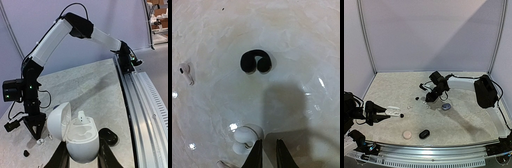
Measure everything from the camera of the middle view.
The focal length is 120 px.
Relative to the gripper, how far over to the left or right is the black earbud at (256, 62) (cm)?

My estimate is 1.2 centimeters to the left.

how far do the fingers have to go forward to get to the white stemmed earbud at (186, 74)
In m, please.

0.052 meters ahead.

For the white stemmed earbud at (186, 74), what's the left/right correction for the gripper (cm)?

Best guess: 9.8 centimeters to the left.

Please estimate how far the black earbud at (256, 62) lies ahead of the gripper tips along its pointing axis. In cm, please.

Estimated 4.1 centimeters.

